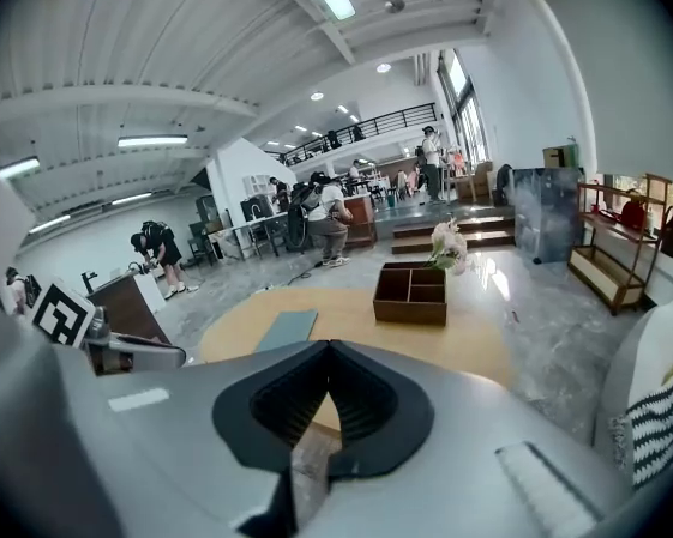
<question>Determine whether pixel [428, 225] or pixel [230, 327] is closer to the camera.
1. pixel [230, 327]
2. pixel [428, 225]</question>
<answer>1</answer>
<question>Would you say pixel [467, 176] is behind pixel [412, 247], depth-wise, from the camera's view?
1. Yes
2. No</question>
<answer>1</answer>
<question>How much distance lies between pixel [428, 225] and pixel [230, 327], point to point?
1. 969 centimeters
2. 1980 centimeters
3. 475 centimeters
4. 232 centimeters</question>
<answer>4</answer>
